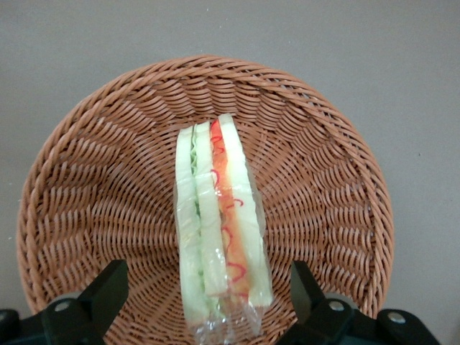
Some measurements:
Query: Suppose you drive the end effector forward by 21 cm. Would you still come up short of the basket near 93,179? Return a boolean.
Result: false
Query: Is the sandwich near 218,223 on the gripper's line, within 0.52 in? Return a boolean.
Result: false
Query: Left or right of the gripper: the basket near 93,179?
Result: That's left.
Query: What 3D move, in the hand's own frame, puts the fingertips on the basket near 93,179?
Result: It's 10.9 cm left, 3.5 cm up and 9.0 cm forward in the gripper's frame.
